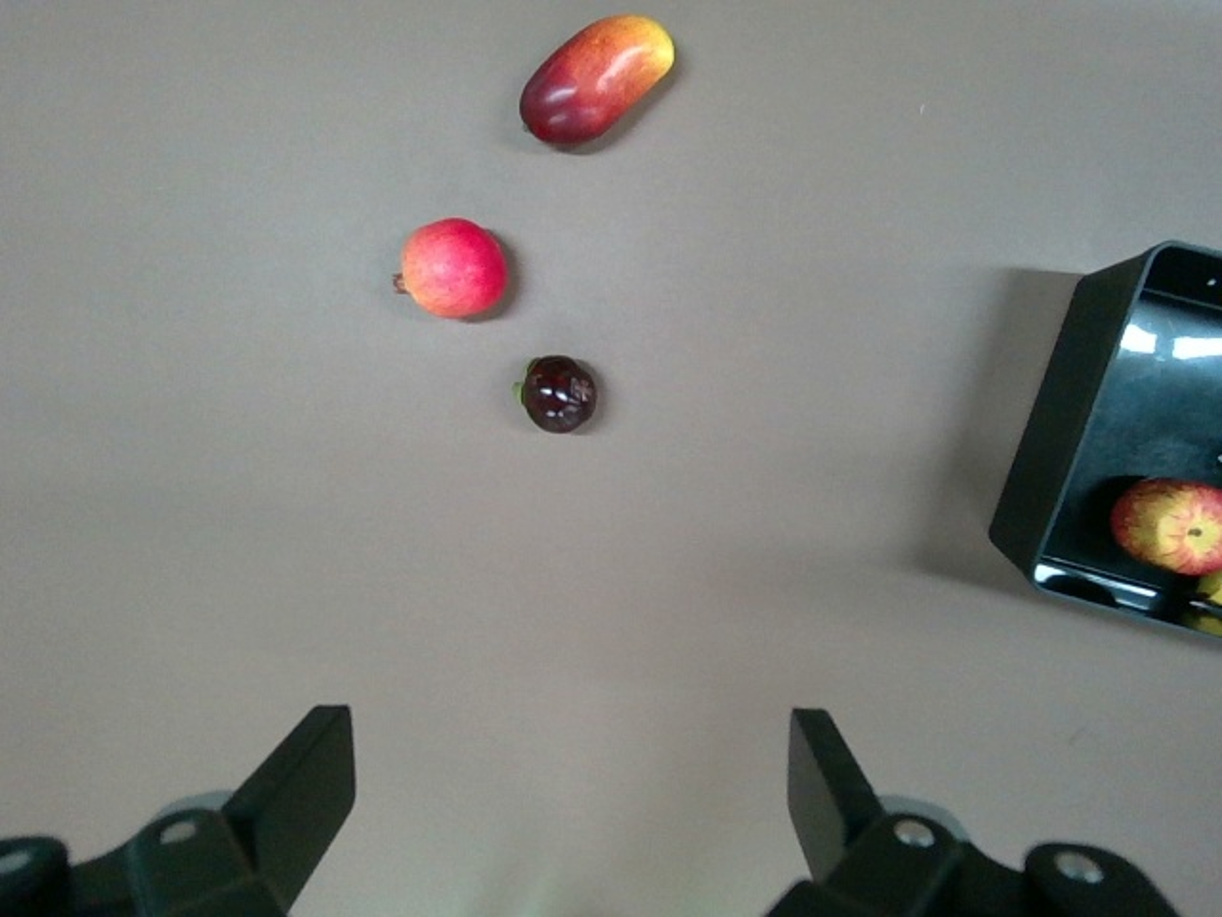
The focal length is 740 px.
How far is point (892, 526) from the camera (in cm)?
60.9
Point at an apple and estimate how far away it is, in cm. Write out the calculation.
Position in the image: (1169, 526)
Edge pixels: (1165, 478), (1165, 568)
Span in pixels = 568 - 478 = 90 px
Actual span ≈ 6.6 cm
Distance = focal length * actual span / span in pixels = 740 * 6.6 / 90 = 54.3 cm
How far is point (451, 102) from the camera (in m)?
0.592
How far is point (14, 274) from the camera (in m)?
0.651
